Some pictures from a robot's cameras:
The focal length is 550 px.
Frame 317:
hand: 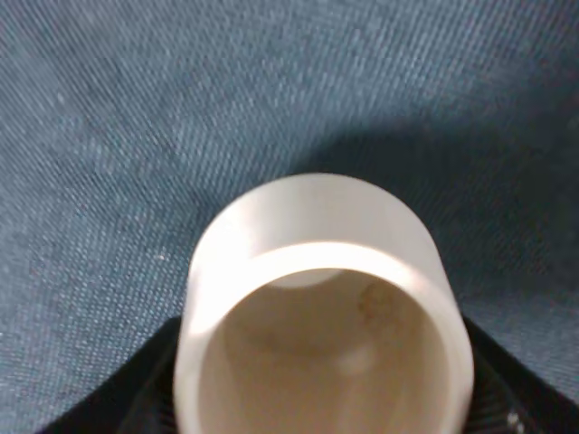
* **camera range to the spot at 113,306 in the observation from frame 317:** 16.6 cm
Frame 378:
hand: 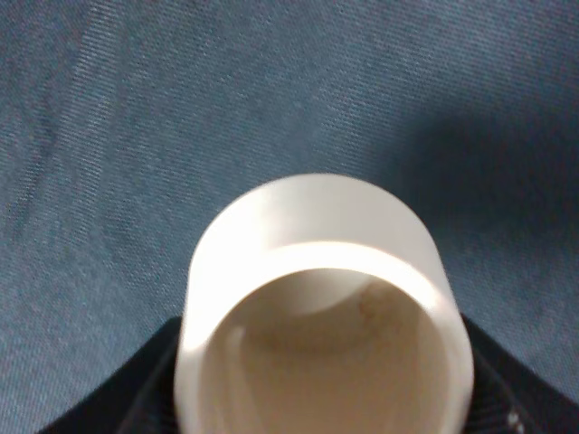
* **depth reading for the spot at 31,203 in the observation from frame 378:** 23.5 cm
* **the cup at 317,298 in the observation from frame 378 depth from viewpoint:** 12.4 cm
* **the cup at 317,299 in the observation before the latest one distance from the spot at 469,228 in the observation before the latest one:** 5.5 cm
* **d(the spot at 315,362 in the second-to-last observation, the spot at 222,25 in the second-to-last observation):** 8.1 cm
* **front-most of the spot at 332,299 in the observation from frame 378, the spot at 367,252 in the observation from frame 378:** the spot at 367,252 in the observation from frame 378
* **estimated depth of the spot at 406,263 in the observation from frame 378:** 8.3 cm
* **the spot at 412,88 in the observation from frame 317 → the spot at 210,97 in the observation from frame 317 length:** 5.0 cm
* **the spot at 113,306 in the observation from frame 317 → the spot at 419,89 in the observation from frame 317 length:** 10.8 cm
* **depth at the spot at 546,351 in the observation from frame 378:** 24.7 cm
